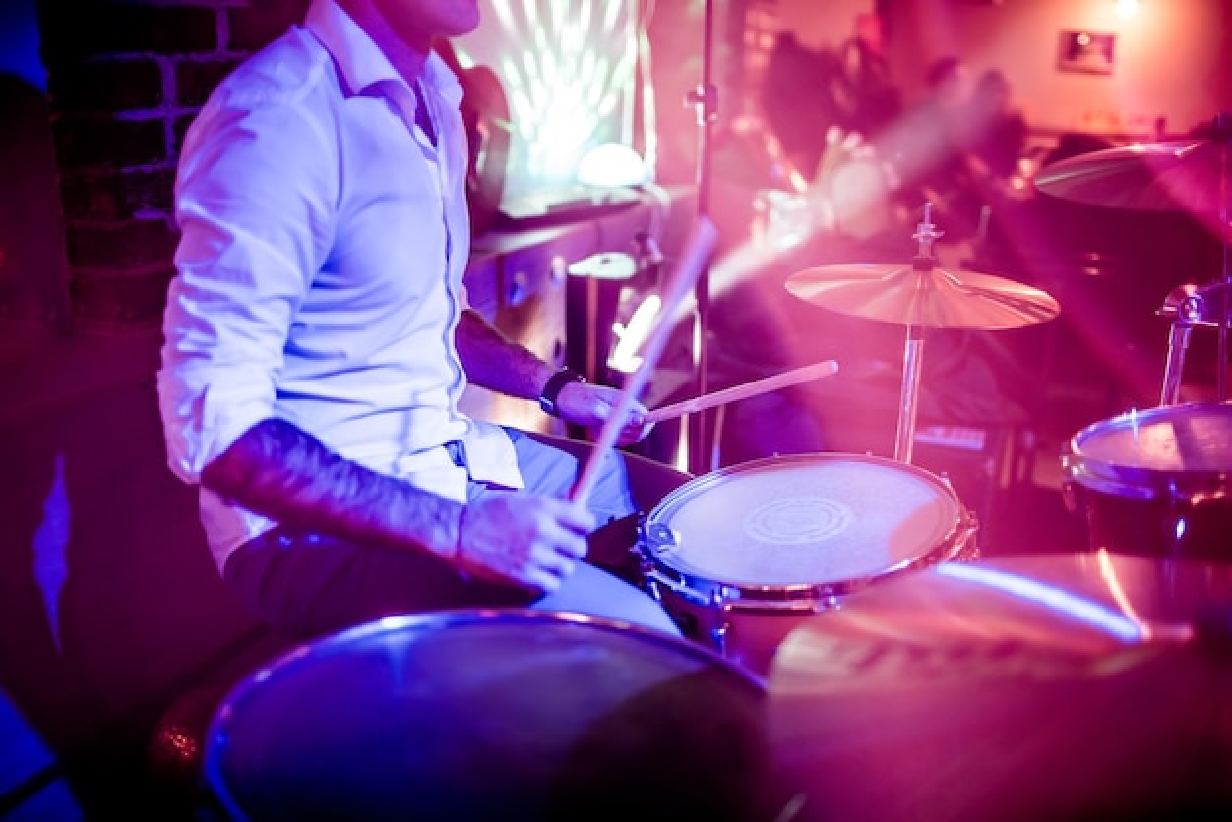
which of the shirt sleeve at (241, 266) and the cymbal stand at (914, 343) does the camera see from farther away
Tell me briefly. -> The farther one is the cymbal stand.
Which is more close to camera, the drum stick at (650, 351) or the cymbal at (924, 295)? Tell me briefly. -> The drum stick, by the look of it.
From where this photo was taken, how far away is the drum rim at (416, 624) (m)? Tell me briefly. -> That's 1.14 m.
